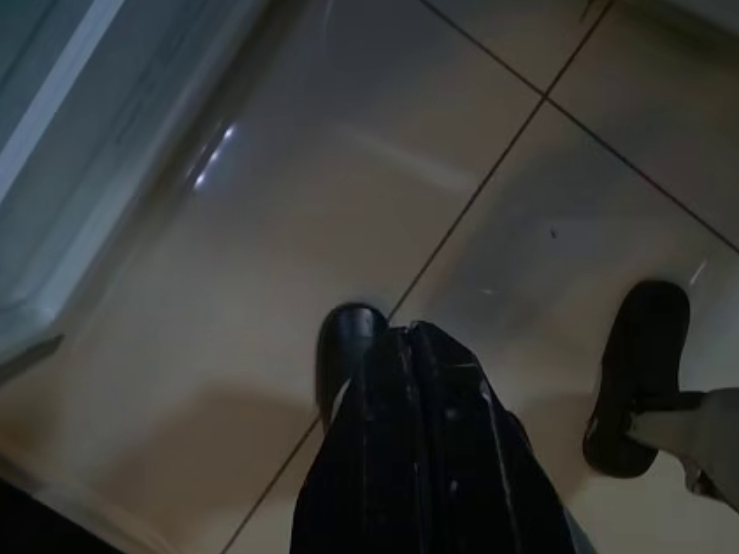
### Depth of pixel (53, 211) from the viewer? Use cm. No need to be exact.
50 cm

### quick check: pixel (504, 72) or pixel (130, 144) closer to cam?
pixel (130, 144)

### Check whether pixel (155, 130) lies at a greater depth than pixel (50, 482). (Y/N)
N

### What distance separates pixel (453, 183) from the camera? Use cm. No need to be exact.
69 cm

